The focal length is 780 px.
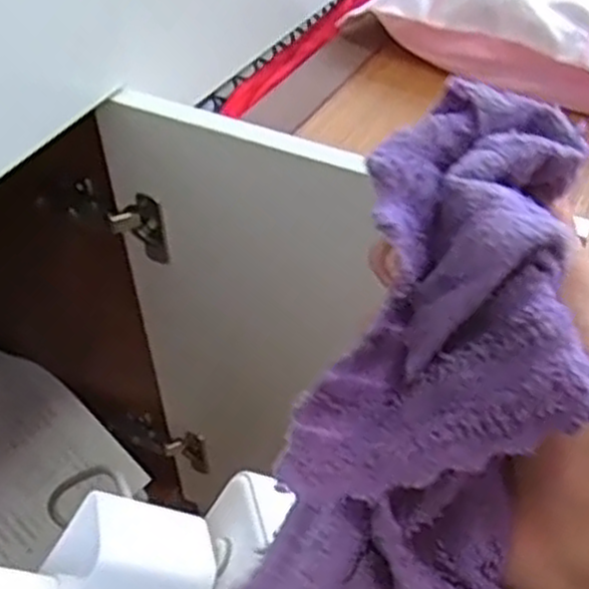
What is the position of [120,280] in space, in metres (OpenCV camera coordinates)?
(-0.139, -0.010, 0.671)

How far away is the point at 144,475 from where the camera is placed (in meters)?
0.781

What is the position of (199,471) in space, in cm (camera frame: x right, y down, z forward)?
(-9.2, 17.6, 79.0)

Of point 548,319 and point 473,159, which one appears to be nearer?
point 548,319

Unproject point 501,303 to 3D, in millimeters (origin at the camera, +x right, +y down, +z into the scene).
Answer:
(51, 2, 186)

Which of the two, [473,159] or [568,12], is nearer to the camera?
[473,159]

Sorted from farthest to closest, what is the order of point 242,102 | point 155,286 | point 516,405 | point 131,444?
point 131,444, point 242,102, point 155,286, point 516,405

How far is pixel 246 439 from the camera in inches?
28.25

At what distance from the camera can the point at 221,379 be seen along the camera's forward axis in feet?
2.218

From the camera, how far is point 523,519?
0.204 meters

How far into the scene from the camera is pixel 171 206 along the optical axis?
57.1cm

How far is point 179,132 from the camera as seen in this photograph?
0.522 metres

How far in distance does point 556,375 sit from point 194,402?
1.879 ft

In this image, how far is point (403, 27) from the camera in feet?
2.423

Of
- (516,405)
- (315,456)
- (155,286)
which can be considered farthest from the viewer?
(155,286)

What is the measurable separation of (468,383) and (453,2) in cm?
61.6

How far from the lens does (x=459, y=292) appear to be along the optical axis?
0.182 m

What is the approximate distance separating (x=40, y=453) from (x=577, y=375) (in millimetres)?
709

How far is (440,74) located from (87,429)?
48.0 centimetres

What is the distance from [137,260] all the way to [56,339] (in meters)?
0.196

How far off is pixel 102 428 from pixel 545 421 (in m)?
0.672

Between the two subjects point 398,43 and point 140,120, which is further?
point 398,43

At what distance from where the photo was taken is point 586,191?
0.607m
